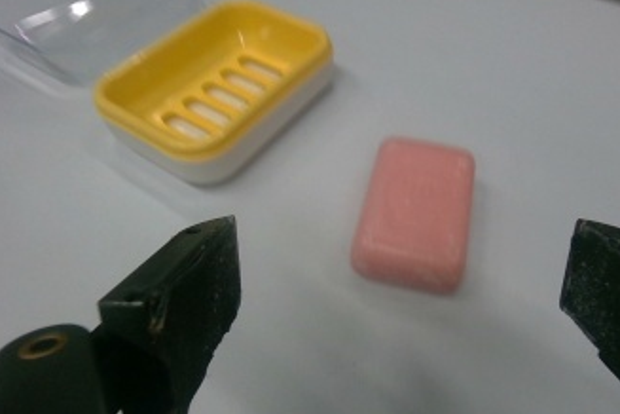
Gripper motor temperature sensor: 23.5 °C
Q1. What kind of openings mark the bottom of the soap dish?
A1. The bottom of the soap dish has a row of elongated, rounded slots.

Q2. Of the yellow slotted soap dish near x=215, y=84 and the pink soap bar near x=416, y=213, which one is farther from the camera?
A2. The yellow slotted soap dish.

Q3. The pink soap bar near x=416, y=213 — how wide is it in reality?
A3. 5.0 centimetres.

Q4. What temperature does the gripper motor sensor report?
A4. The gripper motor sensor reports a temperature of 23.5 °C.

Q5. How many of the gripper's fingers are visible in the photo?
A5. Two

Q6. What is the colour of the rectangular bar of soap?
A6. Pink

